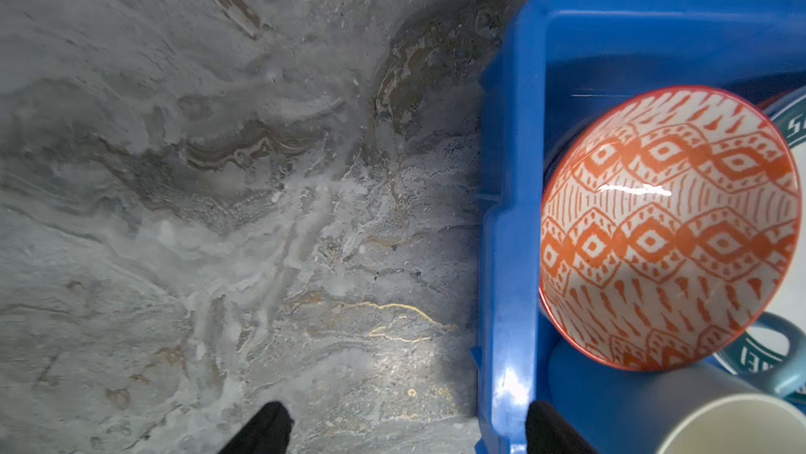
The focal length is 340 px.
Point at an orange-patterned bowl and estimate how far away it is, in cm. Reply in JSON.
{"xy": [670, 203], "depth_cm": 18.6}
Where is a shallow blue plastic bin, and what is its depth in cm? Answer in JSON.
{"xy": [599, 42], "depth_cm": 15.1}
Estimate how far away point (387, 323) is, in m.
0.232
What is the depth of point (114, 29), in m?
0.201
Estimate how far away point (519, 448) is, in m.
0.143
